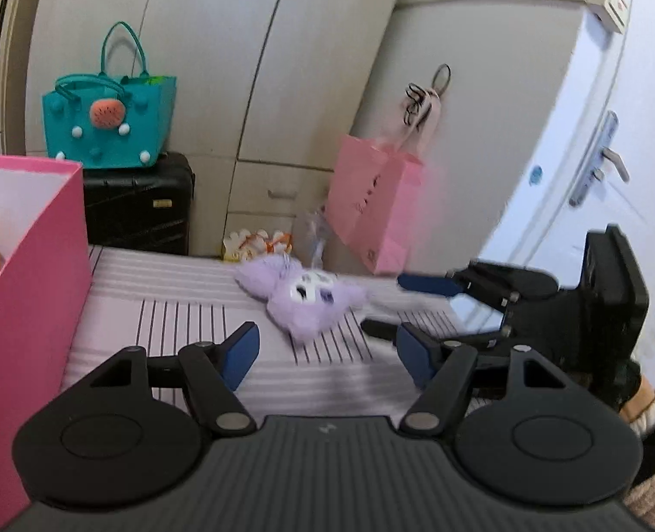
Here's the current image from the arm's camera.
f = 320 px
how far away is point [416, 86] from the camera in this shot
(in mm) Roughly 624 mm
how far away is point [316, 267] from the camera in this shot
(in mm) Roughly 1075 mm
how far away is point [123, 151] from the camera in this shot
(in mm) Roughly 593 mm
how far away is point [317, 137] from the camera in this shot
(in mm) Roughly 969 mm
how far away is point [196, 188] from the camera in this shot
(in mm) Roughly 921 mm
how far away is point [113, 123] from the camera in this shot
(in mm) Roughly 524 mm
